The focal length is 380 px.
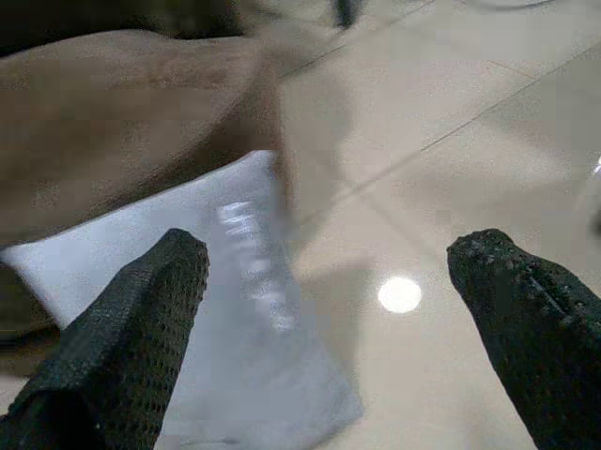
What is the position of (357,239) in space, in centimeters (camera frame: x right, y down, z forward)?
(12.0, 3.6, 77.0)

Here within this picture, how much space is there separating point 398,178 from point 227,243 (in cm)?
55.1

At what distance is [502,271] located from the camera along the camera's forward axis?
79 millimetres

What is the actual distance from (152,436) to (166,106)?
0.468 meters

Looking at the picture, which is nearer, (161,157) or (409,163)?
(161,157)

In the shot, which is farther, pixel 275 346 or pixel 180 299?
pixel 275 346

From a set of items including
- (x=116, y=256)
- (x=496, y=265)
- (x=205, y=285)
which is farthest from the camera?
(x=116, y=256)

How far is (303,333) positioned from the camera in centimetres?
45.5

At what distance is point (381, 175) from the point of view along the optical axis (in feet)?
2.809

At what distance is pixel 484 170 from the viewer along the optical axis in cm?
81.2

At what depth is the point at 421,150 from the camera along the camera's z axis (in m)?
0.878

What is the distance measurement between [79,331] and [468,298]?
0.281 ft

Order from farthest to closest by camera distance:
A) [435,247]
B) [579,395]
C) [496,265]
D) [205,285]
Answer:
[435,247]
[205,285]
[496,265]
[579,395]

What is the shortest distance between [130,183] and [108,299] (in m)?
0.410

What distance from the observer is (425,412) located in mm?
546

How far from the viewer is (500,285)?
3.17 inches

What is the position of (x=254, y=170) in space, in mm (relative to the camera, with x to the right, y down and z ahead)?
(-46, -55, 409)

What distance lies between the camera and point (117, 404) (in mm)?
59

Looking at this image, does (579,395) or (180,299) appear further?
(180,299)

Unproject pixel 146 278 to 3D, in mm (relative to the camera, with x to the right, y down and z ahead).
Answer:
(-29, 11, 74)

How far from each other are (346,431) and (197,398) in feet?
0.790

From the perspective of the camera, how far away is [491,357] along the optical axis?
3.34 inches

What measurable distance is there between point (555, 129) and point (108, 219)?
90.9 centimetres
